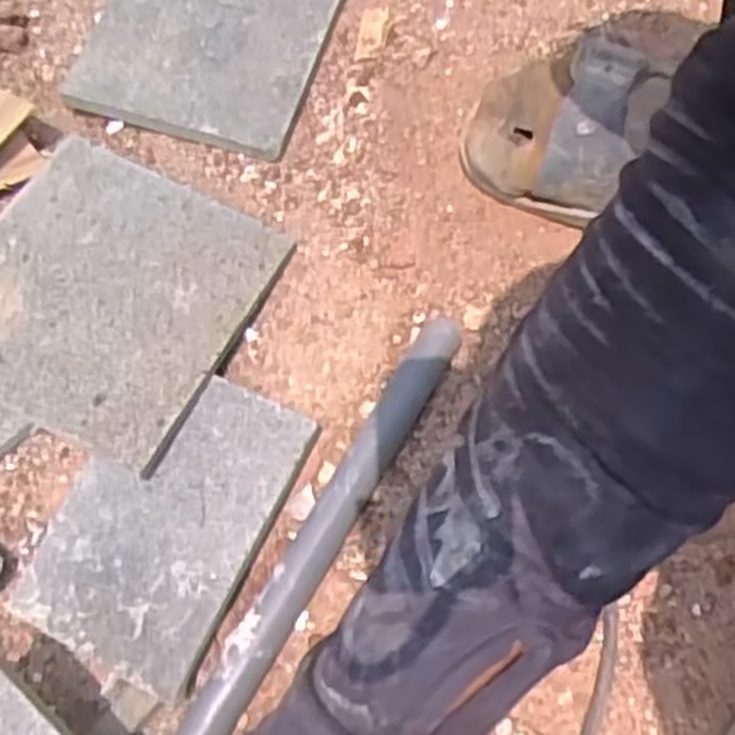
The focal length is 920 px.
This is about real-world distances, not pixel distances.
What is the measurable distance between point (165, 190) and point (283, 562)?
8.70 inches

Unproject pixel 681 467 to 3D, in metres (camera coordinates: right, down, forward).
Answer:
(0.082, 0.026, 0.242)

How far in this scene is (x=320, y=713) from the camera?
0.839 feet

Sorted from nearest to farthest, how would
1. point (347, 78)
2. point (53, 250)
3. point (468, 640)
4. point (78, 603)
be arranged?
point (468, 640) → point (78, 603) → point (53, 250) → point (347, 78)

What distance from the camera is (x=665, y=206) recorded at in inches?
9.07

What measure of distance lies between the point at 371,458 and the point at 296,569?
0.066 meters

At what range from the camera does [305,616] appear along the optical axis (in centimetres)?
47.3

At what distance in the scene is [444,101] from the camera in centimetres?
56.5

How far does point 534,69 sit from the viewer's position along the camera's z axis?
52.2 centimetres

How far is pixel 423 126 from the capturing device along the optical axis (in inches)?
21.84

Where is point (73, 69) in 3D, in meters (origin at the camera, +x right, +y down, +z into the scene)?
(-0.182, -0.184, 0.557)

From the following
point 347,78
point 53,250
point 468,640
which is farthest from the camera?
point 347,78

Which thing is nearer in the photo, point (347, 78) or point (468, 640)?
point (468, 640)

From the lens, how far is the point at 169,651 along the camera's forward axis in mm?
442

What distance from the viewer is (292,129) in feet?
1.756

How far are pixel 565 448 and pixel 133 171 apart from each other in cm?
36.9

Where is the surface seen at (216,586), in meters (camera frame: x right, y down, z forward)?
(-0.074, 0.107, 0.452)

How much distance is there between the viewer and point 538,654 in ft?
0.836

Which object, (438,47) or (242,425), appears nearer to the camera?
(242,425)

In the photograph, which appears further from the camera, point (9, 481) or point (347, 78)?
point (347, 78)

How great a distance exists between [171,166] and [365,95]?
12.6cm

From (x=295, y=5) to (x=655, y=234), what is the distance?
40.9 cm

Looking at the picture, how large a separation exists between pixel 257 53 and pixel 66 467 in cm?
27.1
